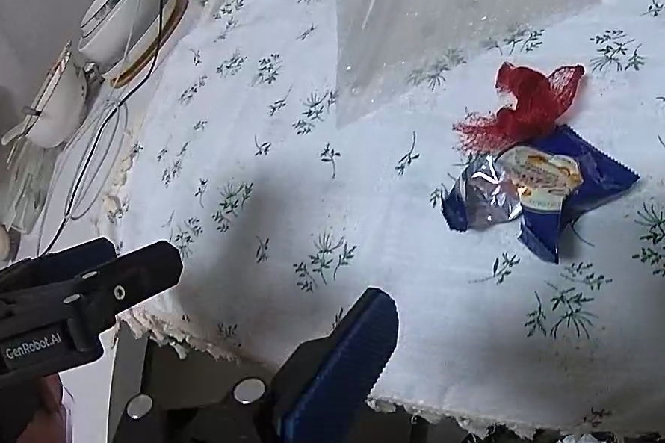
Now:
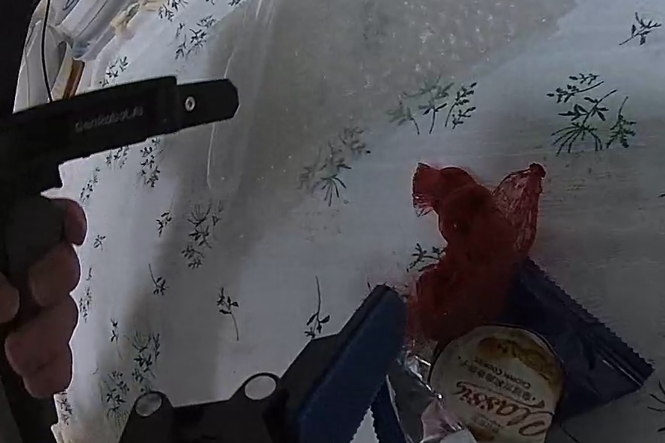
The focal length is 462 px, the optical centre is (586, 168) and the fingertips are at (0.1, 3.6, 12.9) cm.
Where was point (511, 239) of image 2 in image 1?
[557, 103]
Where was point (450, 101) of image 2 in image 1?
[525, 38]
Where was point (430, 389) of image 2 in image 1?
[493, 171]
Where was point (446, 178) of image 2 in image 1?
[519, 71]
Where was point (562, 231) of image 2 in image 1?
[590, 111]
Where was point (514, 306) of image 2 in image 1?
[553, 143]
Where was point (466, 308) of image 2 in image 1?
[523, 138]
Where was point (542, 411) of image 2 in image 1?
[564, 186]
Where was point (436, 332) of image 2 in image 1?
[502, 146]
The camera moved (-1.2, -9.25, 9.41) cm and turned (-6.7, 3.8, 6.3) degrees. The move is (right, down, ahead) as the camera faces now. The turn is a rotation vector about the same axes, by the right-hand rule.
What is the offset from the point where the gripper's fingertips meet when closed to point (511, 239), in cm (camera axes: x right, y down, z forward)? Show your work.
Match in image 1: (557, 103)
Lens distortion: small
Without the rotation = (557, 103) rotated by (6.7, -3.8, -6.3) degrees = (515, 52)
Disparity in y = 52 - 239 = -187 px
Pixels from centre = 52 - 168 = -116 px
Depth = (focal length · move down - pixels from centre · move ahead) / disparity = (462 · (-9.25) - (-116) · 9.41) / (-187) = (-4273.5 - (-1091.56)) / (-187) = -3181.94 / (-187) = 17.0 cm
Right of the camera = (x - centre x) · depth / focal length = (511 - 586) · 17.0 / 462 = -2.8 cm
Down from the camera = (y - centre y) · depth / focal length = (239 - 168) · 17.0 / 462 = 2.6 cm
Offset = (right, down, depth) - fingertips = (-2.8, 2.6, 17.0) - (0.1, 3.6, 12.9) = (-2.9, -1.0, 4.1) cm
Between the fingers? no
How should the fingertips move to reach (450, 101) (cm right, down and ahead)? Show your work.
Match in image 1: (525, 38)
Lens distortion: small
Without the rotation = (525, 38) rotated by (6.7, -3.8, -6.3) degrees = (473, -15)
Disparity in y = -15 - 101 = -116 px
Pixels from centre = -15 - 168 = -183 px
Depth = (focal length · move down - pixels from centre · move ahead) / disparity = (462 · (-9.25) - (-183) · 9.41) / (-116) = (-4273.5 - (-1722.03)) / (-116) = -2551.47 / (-116) = 22.0 cm
Right of the camera ≈ -6.8 cm
Down from the camera ≈ -3.3 cm
Offset = (right, down, depth) - fingertips = (-6.8, -3.3, 22.0) - (0.1, 3.6, 12.9) = (-6.9, -6.9, 9.1) cm
Between the fingers? no
